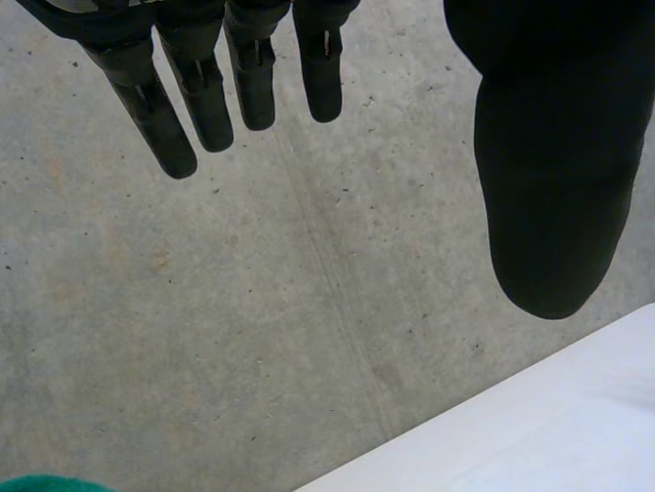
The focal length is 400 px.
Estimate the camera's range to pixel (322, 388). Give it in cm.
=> Around 65.8 centimetres
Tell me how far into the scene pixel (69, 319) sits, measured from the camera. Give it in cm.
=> Around 57.9 centimetres
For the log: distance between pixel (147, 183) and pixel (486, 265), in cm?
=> Around 61.2 centimetres
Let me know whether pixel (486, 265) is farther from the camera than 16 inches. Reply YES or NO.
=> YES
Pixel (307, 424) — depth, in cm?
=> Around 64.5 centimetres
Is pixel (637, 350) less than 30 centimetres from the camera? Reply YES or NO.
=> NO
